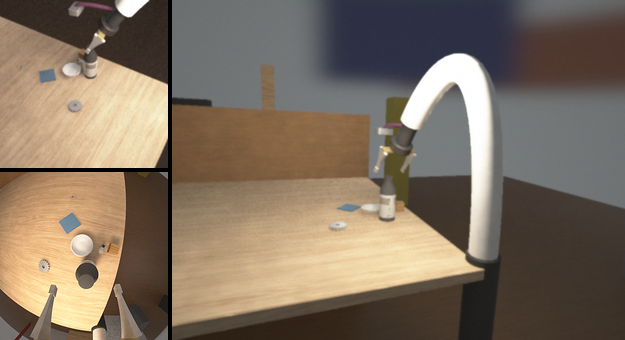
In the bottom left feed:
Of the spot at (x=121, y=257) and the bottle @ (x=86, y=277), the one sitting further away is the spot at (x=121, y=257).
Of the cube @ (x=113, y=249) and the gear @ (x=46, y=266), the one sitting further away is the gear.
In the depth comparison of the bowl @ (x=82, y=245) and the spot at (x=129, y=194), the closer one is the bowl @ (x=82, y=245).
